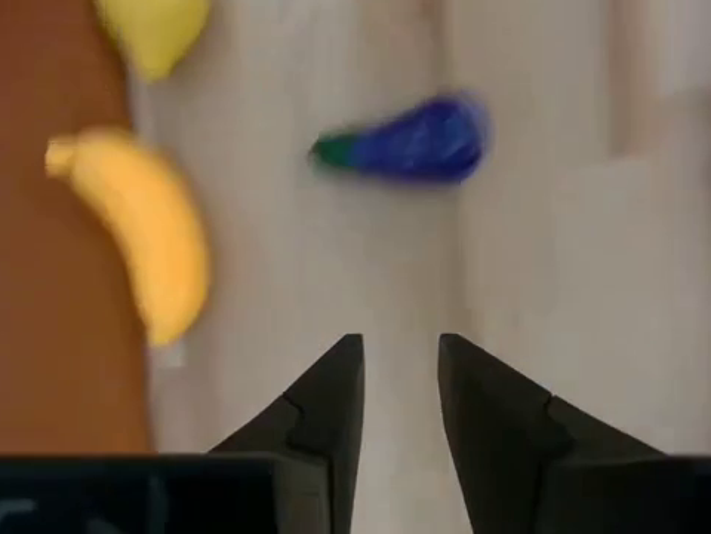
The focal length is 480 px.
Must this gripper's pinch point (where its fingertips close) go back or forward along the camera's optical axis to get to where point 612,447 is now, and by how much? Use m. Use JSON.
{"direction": "back", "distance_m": 0.050}

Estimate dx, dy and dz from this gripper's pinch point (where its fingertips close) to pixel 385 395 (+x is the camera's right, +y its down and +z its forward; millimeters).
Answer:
(3, 44, 126)

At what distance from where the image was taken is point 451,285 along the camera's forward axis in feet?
0.751

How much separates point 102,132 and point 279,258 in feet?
0.324

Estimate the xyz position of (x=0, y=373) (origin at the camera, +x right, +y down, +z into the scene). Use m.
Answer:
(-0.173, 0.052, 0.234)

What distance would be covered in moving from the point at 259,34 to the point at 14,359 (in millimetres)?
196

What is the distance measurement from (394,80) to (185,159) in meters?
0.106

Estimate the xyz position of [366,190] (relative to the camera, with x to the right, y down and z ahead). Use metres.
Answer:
(0.006, -0.036, 0.227)

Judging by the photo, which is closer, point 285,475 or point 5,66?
point 285,475

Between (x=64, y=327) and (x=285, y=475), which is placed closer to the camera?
(x=285, y=475)

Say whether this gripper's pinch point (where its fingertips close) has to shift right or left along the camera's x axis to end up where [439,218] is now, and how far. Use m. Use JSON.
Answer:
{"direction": "right", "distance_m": 0.028}

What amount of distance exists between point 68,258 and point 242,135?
0.329 feet

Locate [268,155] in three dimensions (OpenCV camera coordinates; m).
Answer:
(-0.041, -0.053, 0.228)

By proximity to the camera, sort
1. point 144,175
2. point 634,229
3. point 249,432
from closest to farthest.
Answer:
point 249,432, point 144,175, point 634,229

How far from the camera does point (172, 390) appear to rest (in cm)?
23.9

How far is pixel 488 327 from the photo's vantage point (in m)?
0.230

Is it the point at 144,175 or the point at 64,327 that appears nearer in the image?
the point at 144,175

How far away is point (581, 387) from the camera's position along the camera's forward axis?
0.754 ft

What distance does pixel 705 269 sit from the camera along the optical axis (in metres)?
0.223

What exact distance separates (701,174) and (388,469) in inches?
8.12

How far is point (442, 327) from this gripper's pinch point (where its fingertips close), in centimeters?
12.6

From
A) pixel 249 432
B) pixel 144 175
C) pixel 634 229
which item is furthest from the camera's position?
pixel 634 229

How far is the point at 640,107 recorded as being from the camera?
0.719 ft

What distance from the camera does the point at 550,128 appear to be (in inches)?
8.73

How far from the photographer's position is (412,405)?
0.768 ft

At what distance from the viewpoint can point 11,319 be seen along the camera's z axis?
232mm

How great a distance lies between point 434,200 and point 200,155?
114 mm
